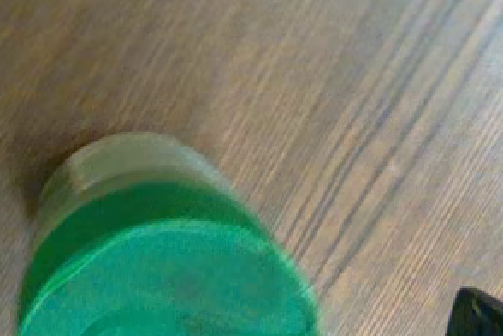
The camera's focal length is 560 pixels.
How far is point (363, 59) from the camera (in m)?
0.199
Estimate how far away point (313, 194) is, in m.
0.205
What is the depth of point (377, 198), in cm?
21.0
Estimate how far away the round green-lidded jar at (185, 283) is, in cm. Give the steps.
Real size ≈ 5.7 cm
Edges: (24, 283), (305, 283)
Apparent size = 305 - 24 = 281 px
Depth = focal length · real size / apparent size = 560 · 5.7 / 281 = 11.4 cm
